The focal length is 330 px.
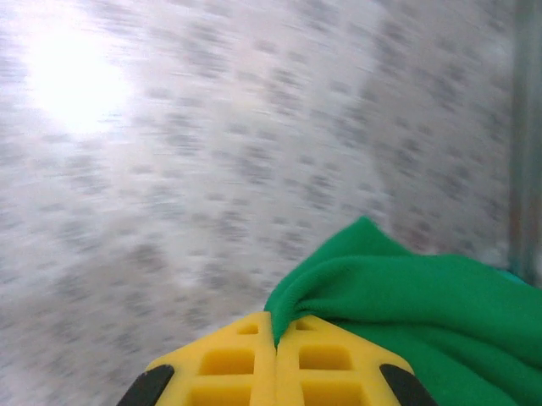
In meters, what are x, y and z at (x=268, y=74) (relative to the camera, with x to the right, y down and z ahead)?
(-0.004, -0.132, 0.337)

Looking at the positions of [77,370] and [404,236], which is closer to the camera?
[404,236]

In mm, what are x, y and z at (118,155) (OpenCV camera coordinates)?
(-167, -53, 359)

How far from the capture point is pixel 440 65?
1.159ft

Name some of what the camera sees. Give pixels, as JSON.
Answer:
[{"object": "bright green t-shirt", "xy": [406, 296]}]

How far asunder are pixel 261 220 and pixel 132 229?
15.9cm

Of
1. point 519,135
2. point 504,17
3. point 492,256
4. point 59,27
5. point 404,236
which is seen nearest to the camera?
point 59,27

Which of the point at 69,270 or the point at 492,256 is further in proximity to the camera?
the point at 492,256

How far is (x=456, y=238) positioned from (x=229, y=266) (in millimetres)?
333

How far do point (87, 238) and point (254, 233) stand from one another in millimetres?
206

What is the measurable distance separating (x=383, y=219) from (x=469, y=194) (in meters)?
0.12

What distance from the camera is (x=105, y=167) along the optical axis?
0.36 m

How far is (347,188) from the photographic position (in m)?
0.41

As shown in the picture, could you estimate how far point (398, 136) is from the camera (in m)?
0.39

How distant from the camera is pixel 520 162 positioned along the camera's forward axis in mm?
411

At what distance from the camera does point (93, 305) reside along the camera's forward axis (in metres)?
0.46

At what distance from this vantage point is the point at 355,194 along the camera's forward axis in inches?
16.60

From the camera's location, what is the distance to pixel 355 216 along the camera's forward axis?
439 millimetres
